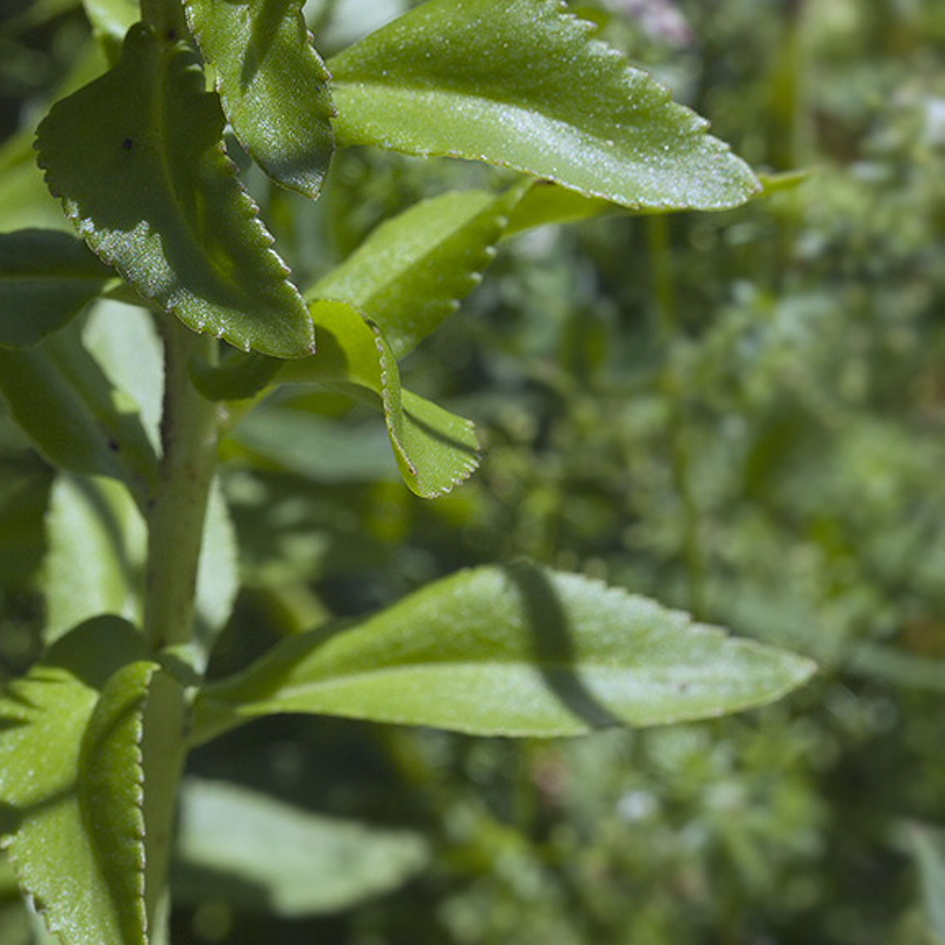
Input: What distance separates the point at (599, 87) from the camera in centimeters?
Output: ~27.4 cm.
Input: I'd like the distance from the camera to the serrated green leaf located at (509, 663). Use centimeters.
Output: ~30.9 cm.
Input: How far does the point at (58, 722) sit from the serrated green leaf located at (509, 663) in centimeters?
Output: ~4.9 cm.
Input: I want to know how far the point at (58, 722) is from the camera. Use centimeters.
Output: ~29.2 cm.
